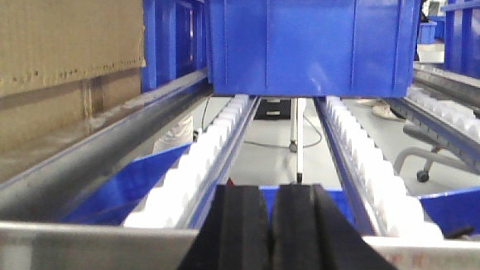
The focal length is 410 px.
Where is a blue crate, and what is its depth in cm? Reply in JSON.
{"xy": [318, 40], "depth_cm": 63.6}
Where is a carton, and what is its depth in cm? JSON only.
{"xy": [67, 6], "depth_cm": 35.9}
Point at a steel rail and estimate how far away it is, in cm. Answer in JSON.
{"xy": [82, 262], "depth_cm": 17.4}
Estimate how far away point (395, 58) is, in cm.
66.3
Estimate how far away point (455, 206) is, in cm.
91.6
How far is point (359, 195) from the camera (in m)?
0.328
